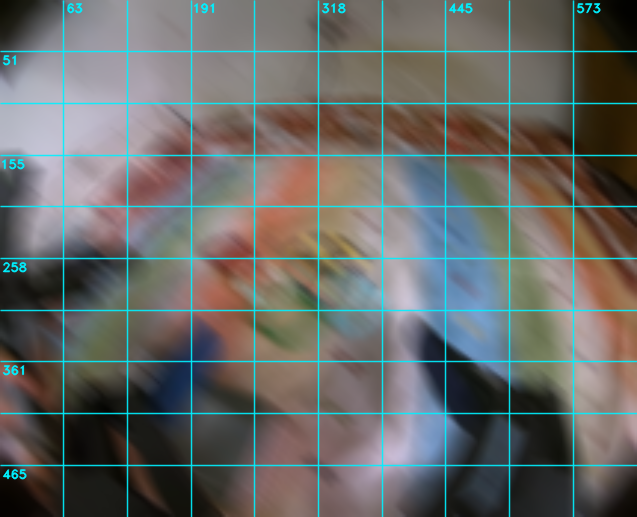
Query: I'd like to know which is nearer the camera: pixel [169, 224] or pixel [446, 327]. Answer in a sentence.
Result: Pixel [446, 327] is nearer the lens.
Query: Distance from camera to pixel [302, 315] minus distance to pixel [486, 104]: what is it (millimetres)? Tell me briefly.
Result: Close to -403 mm.
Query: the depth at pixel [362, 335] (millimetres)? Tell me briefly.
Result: 255 mm.
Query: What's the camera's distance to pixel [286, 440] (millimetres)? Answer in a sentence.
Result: It's roughly 151 mm from the lens.
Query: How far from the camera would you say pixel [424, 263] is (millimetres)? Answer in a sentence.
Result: It's 313 mm away.
